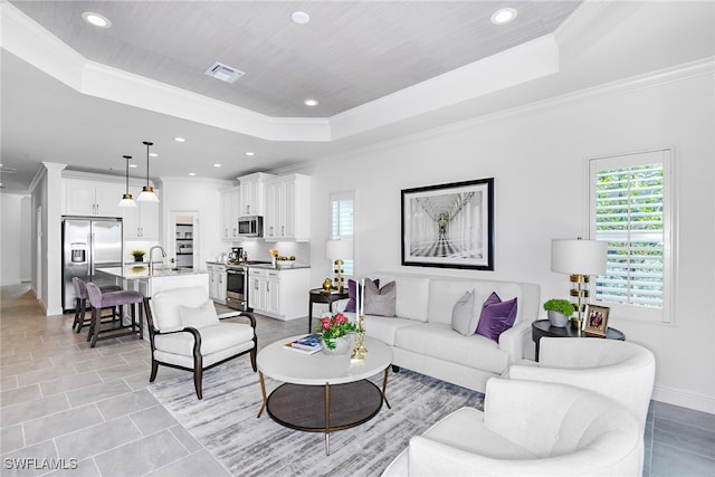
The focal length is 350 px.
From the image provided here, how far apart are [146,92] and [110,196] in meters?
4.91

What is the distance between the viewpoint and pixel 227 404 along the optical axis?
2.98 meters

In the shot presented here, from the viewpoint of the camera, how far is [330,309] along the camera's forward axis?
16.3 feet

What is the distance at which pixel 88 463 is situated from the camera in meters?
2.21

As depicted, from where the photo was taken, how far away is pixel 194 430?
2582 millimetres

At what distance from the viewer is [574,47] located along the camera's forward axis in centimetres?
270

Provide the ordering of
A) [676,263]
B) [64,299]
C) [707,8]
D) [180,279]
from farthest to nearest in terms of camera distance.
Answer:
[64,299]
[180,279]
[676,263]
[707,8]

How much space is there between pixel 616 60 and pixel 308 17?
2.38 metres

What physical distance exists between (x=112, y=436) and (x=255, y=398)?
103cm

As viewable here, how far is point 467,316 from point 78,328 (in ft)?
18.2

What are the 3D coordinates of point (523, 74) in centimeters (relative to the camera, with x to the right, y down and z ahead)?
(146, -144, 311)

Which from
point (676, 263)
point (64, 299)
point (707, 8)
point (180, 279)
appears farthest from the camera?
point (64, 299)

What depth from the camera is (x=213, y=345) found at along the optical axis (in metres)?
3.31

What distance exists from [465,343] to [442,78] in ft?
8.49

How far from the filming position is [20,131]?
4531 mm

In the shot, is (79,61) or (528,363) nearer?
(528,363)

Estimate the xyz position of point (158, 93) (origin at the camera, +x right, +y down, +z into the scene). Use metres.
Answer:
(-2.10, -1.53, 3.72)

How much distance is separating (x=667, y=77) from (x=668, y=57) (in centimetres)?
28

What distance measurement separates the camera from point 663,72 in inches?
114

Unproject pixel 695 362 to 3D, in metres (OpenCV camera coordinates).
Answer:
(2.71, 0.99, 2.84)

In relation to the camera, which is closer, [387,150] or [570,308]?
[570,308]

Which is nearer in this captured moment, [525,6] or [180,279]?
[525,6]

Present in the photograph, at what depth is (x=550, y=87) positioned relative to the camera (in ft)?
10.6
